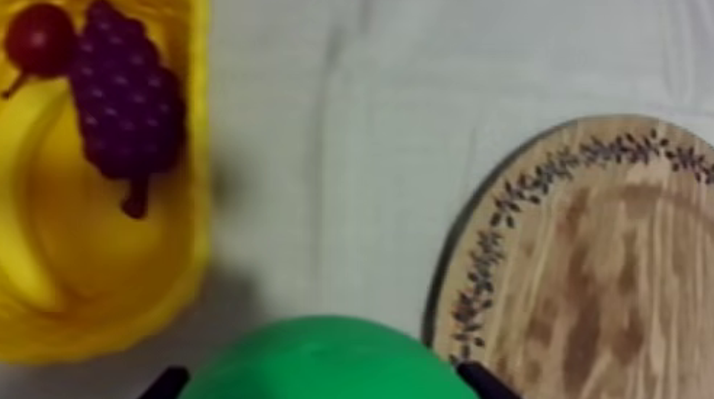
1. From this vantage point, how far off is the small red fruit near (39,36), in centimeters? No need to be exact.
about 31 centimeters
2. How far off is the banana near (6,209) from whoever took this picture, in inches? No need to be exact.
about 12 inches
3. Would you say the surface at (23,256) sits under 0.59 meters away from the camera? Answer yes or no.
yes
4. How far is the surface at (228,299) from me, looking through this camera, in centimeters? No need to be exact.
about 34 centimeters
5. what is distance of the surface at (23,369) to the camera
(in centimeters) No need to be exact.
about 31 centimeters
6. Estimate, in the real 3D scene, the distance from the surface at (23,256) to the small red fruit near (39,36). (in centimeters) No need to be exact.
about 14 centimeters
